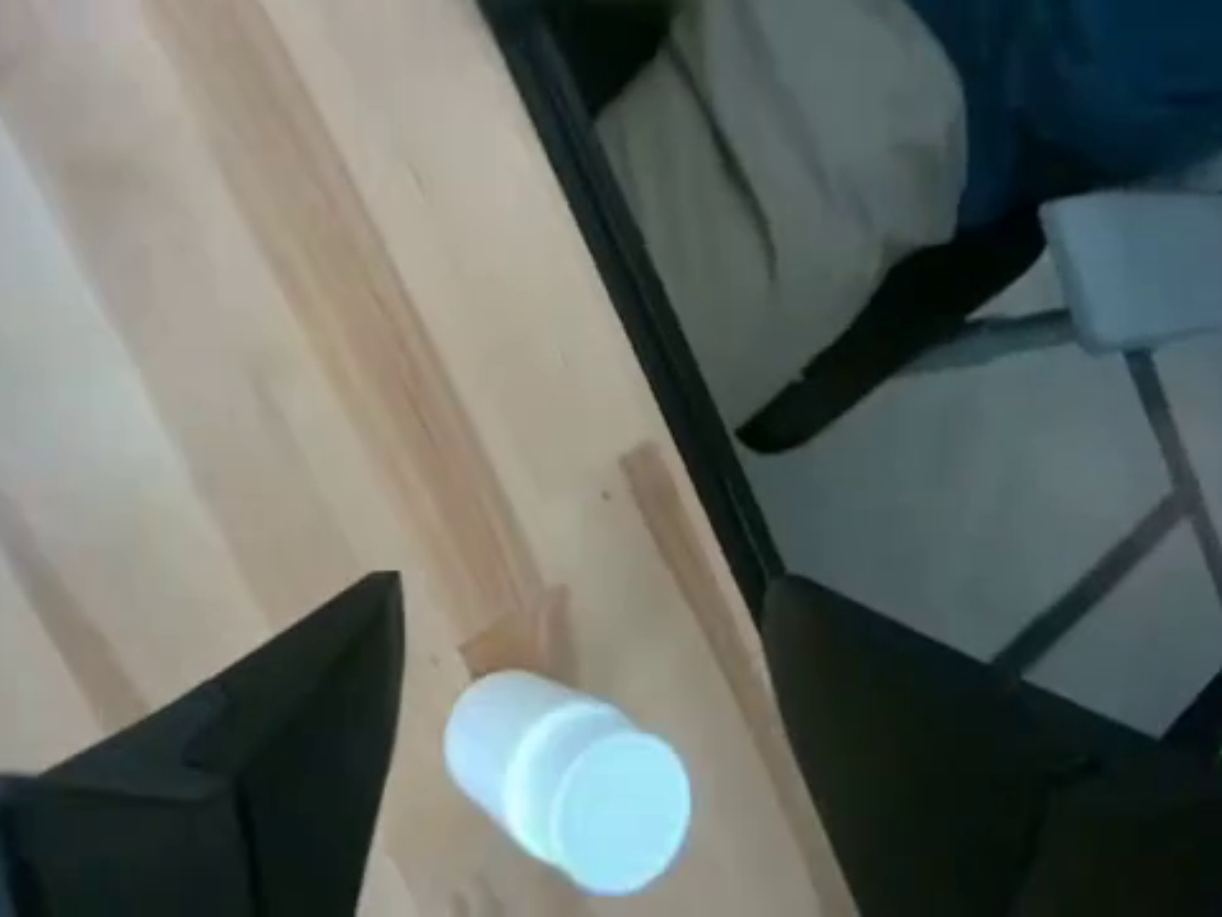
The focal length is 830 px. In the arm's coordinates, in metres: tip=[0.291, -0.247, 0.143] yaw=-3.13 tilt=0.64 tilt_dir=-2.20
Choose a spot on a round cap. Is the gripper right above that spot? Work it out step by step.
Round cap: pixel (622, 806)
Where the gripper would land: (355, 600)
Offset right in the picture: about 0.045 m
Offset up in the picture: about -0.045 m
Picture right, in the arm's axes = (cos(yaw), sin(yaw)) = (cos(-3.13), sin(-3.13)) = (-1.000, -0.012)
Picture up, in the arm's axes = (-sin(yaw), cos(yaw)) = (0.012, -1.000)
Move = offset right * picture right + offset up * picture up = 0.045 * (-1.000, -0.012) + (-0.045) * (0.012, -1.000) = (-0.046, 0.044) m
New position = tip + move = (0.291, -0.247) + (-0.046, 0.044) = (0.245, -0.203) m
Distance to move = sqrt((-0.046)^2 + 0.044^2) = 0.064 m
Lined up (within 0.02 m)? 0.064 >= 0.02, so no
